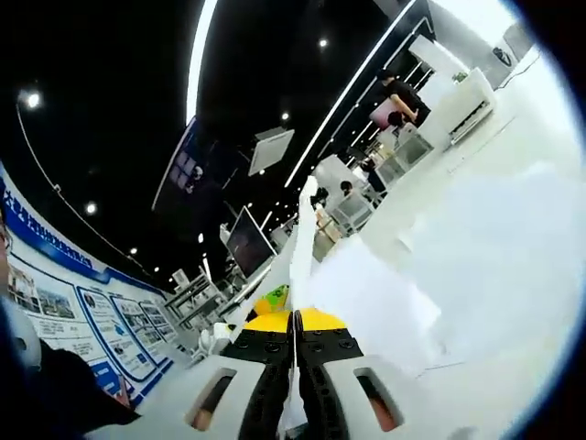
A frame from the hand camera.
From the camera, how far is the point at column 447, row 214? 25.5 cm.
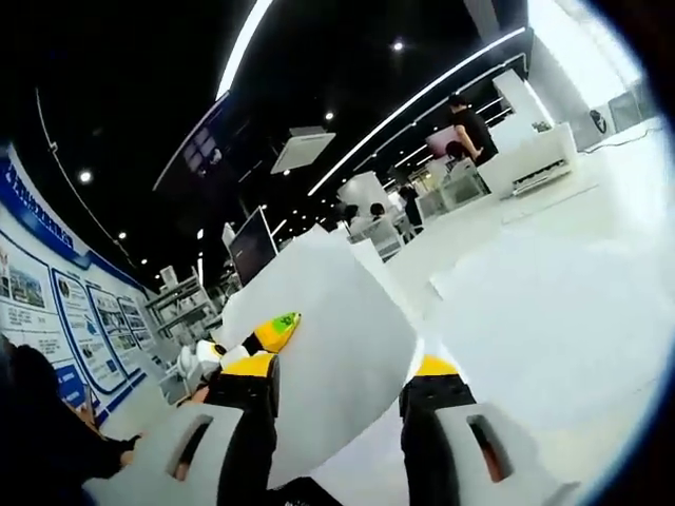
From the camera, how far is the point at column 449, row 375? 7.7 cm.
